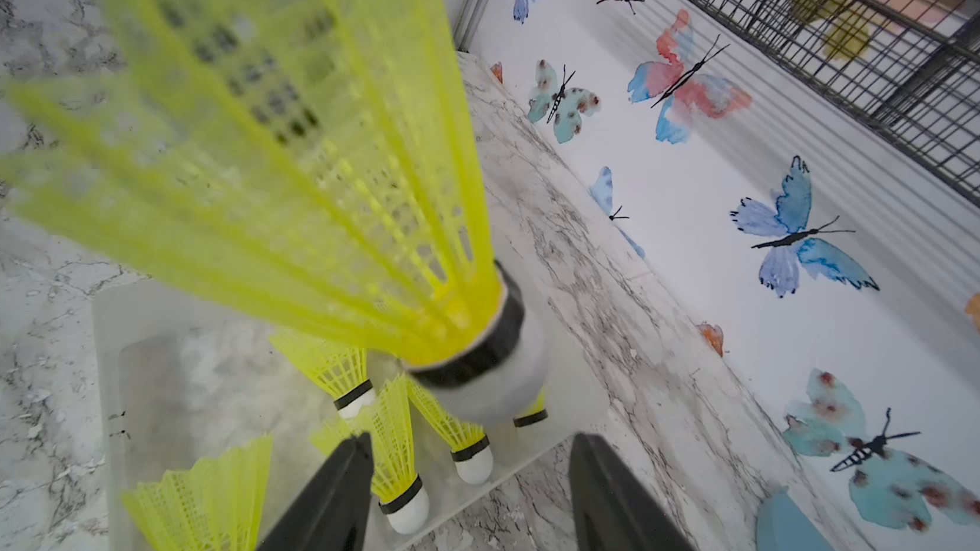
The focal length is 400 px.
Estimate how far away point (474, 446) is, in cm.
25.6
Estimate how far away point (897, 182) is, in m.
0.366
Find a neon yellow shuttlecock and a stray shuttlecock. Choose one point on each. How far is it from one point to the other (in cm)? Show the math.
Neon yellow shuttlecock: at (385, 420), depth ≈ 22.4 cm
Stray shuttlecock: at (334, 363), depth ≈ 24.2 cm
Difference across the image ≈ 4.2 cm
Depth difference = 24.2 - 22.4 = 1.8 cm
Distance = sqrt(difference across the image^2 + depth difference^2) = sqrt(4.2^2 + 1.8^2) = 4.6 cm
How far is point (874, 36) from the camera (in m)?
0.352
